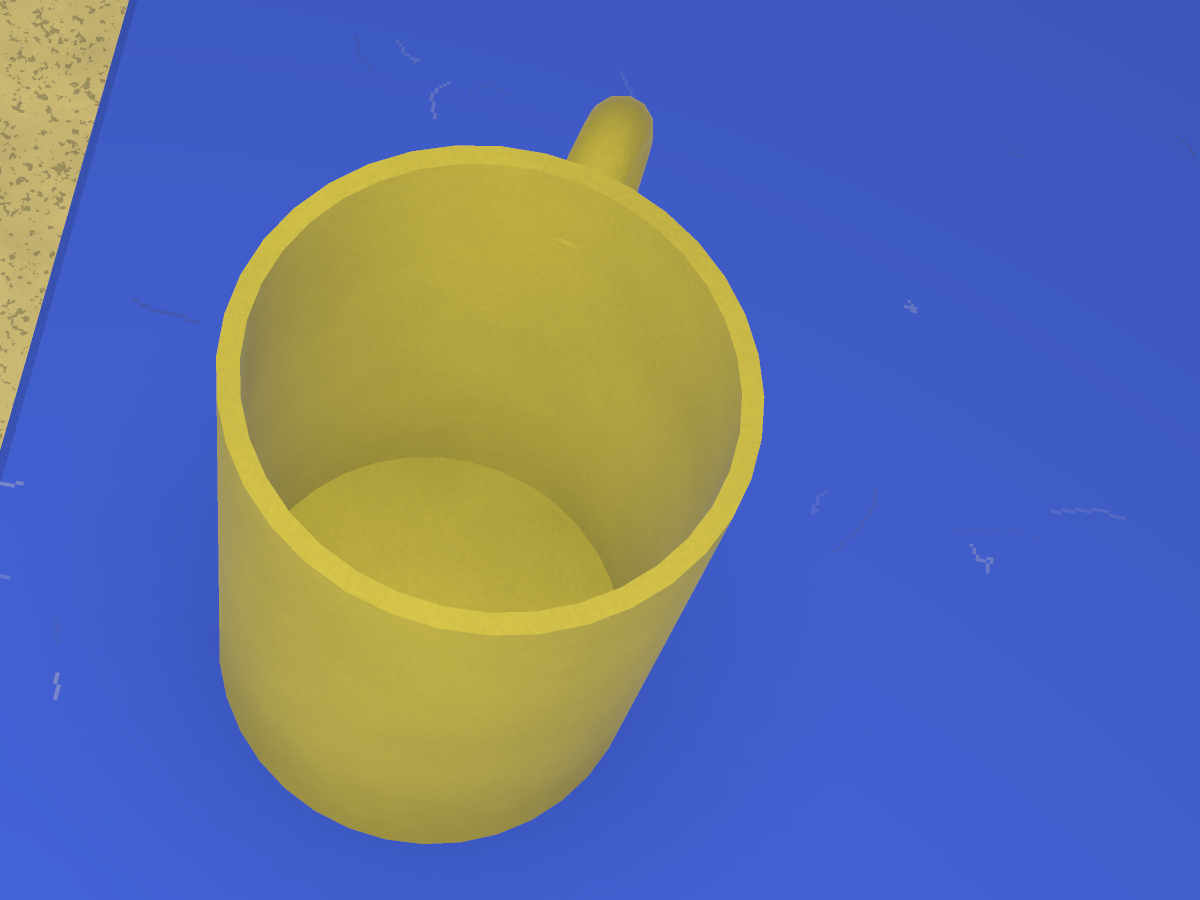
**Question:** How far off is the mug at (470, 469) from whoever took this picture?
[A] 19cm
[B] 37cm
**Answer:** B

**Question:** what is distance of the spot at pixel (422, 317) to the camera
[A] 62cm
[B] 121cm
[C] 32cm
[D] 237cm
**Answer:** C

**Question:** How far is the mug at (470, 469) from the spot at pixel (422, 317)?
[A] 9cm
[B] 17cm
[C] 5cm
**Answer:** C

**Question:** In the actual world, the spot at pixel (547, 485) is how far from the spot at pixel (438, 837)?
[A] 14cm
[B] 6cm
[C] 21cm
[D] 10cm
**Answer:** B

